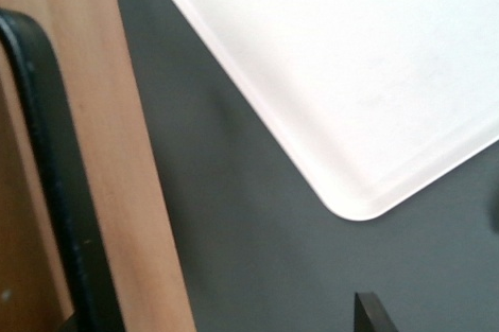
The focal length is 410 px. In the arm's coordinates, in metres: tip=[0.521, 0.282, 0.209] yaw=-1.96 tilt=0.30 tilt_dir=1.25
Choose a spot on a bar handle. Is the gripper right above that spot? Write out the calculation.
Bar handle: pixel (50, 180)
Going straight down, the gripper lands at: (317, 184)
Offset right in the image ≈ -0.032 m
Offset up in the image ≈ 0.054 m
Image right, in the arm's axes = (cos(yaw), sin(yaw)) = (cos(-1.96), sin(-1.96)) = (-0.379, -0.925)
Image up, in the arm's axes = (-sin(yaw), cos(yaw)) = (0.925, -0.379)
Move = offset right * image right + offset up * image up = -0.032 * (-0.379, -0.925) + 0.054 * (0.925, -0.379) = (0.062, 0.009) m
New position = tip + move = (0.521, 0.282) + (0.062, 0.009) = (0.583, 0.291) m
Length of the move = sqrt(0.062^2 + 0.009^2) = 0.063 m
Lined up (within 0.02 m)? 0.063 >= 0.02, so no
